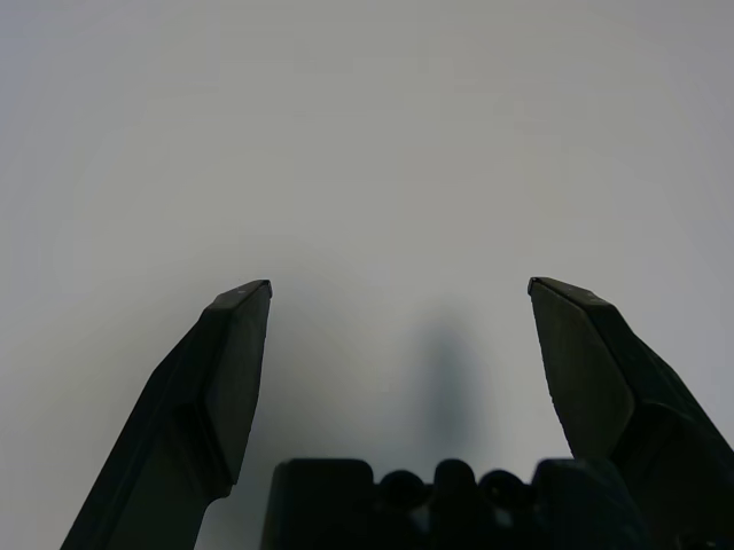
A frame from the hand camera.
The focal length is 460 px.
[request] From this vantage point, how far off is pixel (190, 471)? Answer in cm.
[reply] Looks like 8.0 cm.
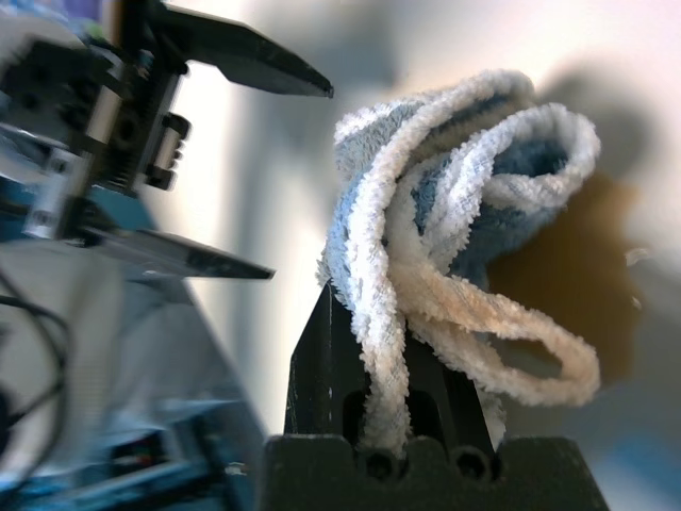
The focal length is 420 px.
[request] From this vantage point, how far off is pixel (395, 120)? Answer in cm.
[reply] Looks like 11.3 cm.
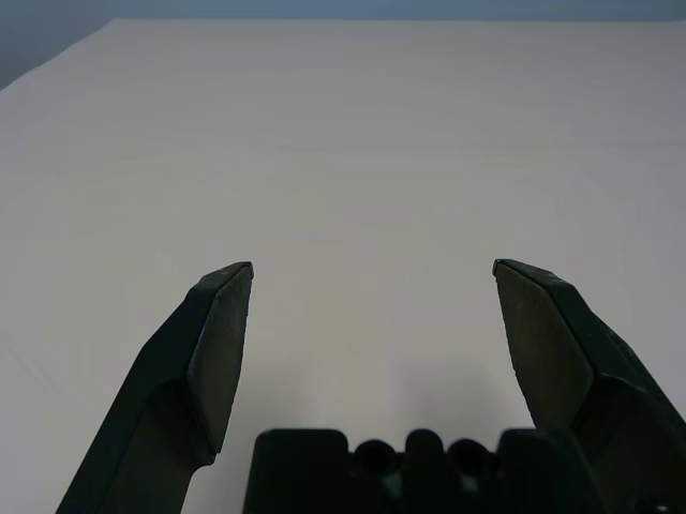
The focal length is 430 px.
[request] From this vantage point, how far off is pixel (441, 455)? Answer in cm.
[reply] Looks like 5.6 cm.
